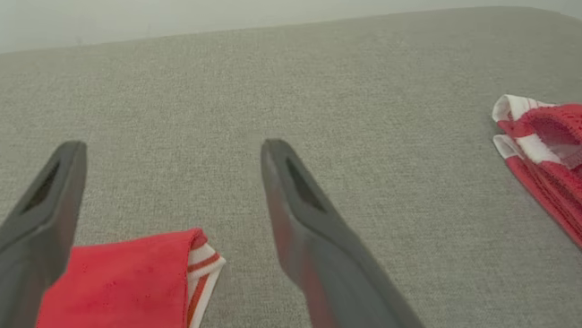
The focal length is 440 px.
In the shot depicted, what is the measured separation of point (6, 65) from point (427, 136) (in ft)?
1.18

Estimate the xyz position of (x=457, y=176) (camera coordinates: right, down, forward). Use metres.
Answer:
(0.090, 0.005, 0.272)

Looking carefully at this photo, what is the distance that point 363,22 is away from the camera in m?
0.43

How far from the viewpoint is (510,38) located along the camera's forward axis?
40.9 cm

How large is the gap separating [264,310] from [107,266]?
0.237 feet

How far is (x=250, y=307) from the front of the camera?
208 mm

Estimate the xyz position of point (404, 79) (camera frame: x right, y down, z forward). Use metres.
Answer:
(0.081, -0.063, 0.343)

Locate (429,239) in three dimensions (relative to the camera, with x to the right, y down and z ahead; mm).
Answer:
(65, 35, 240)

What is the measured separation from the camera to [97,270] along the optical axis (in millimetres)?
188

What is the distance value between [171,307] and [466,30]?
14.22 inches

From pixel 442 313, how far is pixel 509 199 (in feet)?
0.27

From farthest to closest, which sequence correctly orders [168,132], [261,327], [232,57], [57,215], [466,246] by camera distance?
[232,57] > [168,132] > [466,246] > [261,327] > [57,215]

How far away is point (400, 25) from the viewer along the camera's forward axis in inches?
16.80

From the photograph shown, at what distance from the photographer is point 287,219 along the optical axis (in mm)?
86

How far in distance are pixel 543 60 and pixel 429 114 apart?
13.5 cm

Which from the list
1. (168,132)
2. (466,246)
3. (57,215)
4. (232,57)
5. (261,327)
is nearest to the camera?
(57,215)

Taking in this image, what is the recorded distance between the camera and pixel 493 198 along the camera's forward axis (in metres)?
0.26

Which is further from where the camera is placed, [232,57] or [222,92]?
[232,57]

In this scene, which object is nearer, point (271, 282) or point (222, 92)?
point (271, 282)

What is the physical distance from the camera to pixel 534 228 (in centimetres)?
25.1

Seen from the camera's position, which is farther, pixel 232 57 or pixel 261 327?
pixel 232 57

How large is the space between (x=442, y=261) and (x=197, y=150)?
5.60 inches

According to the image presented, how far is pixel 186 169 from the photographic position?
0.857 ft
